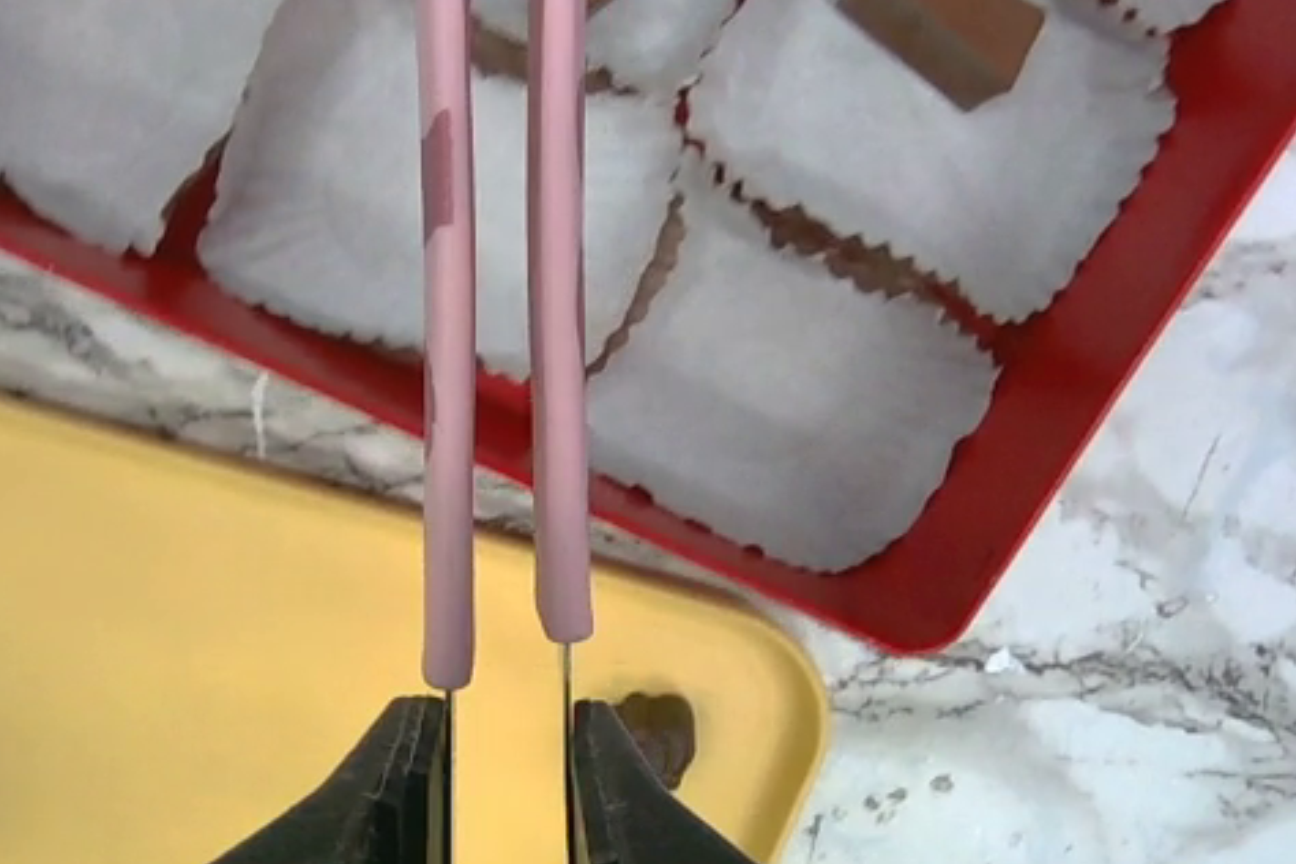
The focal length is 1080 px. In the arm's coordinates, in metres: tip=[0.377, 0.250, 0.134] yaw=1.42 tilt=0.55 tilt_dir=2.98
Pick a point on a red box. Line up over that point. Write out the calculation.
Red box: at (1248, 69)
Where the gripper would land: (525, 514)
Offset right in the picture ~ 0.133 m
Offset up in the picture ~ 0.090 m
Picture right, in the arm's axes = (cos(yaw), sin(yaw)) = (cos(1.42), sin(1.42)) = (0.150, 0.989)
Picture up, in the arm's axes = (-sin(yaw), cos(yaw)) = (-0.989, 0.150)
Move = offset right * picture right + offset up * picture up = 0.133 * (0.150, 0.989) + 0.090 * (-0.989, 0.150) = (-0.069, 0.145) m
New position = tip + move = (0.377, 0.250) + (-0.069, 0.145) = (0.308, 0.395) m
Length of the move = sqrt((-0.069)**2 + 0.145**2) = 0.161 m
Lined up already (within 0.02 m)? 0.161 >= 0.02, so no
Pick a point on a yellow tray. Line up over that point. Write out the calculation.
Yellow tray: at (132, 638)
Where the gripper would land: (525, 514)
Offset right in the picture ~ -0.100 m
Offset up in the picture ~ -0.030 m
Picture right, in the arm's axes = (cos(yaw), sin(yaw)) = (cos(1.42), sin(1.42)) = (0.150, 0.989)
Picture up, in the arm's axes = (-sin(yaw), cos(yaw)) = (-0.989, 0.150)
Move = offset right * picture right + offset up * picture up = -0.100 * (0.150, 0.989) + (-0.030) * (-0.989, 0.150) = (0.015, -0.103) m
New position = tip + move = (0.377, 0.250) + (0.015, -0.103) = (0.392, 0.147) m
Length of the move = sqrt(0.015**2 + (-0.103)**2) = 0.104 m
Lined up already (within 0.02 m)? 0.104 >= 0.02, so no
